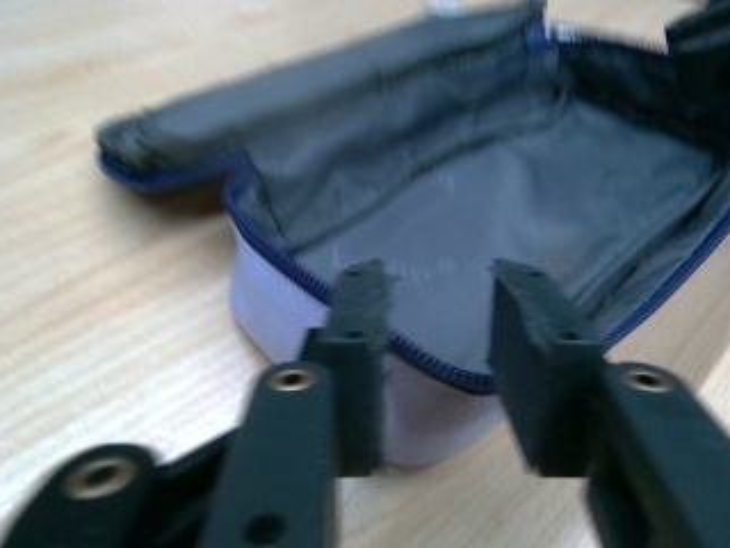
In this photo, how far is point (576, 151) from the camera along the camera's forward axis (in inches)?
9.26

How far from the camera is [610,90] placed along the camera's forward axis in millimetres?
244

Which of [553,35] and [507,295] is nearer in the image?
[507,295]

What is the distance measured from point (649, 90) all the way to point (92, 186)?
261 millimetres

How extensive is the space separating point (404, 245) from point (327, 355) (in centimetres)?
12.0

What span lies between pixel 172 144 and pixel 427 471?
133 mm

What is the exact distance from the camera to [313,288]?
109mm

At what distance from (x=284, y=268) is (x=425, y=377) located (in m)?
0.042

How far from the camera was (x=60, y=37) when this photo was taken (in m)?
0.313

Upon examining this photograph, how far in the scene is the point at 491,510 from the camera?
0.130 meters

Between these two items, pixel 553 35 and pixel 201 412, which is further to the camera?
pixel 553 35

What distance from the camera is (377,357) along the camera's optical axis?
76 mm

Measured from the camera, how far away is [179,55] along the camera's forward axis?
0.301 m

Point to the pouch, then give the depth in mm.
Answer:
(498, 215), 204 mm

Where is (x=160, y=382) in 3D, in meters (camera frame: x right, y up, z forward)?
(-0.063, -0.033, 0.155)

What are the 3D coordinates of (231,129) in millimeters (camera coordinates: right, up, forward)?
(-47, 51, 178)

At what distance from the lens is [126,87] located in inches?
10.79

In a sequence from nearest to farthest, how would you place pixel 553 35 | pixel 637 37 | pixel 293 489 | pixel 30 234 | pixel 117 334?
pixel 293 489 < pixel 117 334 < pixel 30 234 < pixel 553 35 < pixel 637 37
